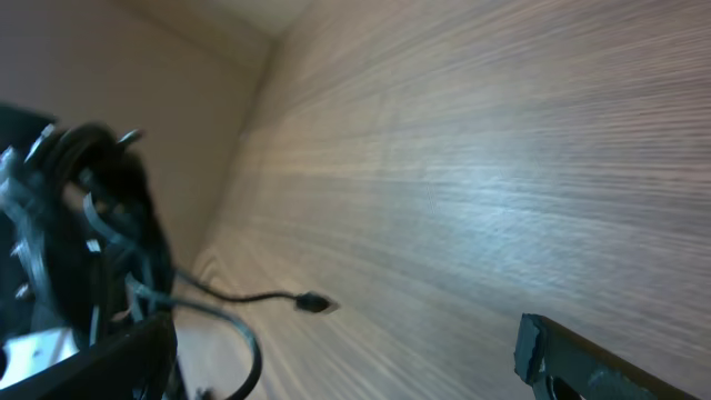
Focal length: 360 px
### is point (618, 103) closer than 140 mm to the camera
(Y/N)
N

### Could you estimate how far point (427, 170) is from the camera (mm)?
301

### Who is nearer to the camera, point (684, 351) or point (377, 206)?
point (684, 351)

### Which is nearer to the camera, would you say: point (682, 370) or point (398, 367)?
point (682, 370)

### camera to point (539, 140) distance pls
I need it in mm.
225

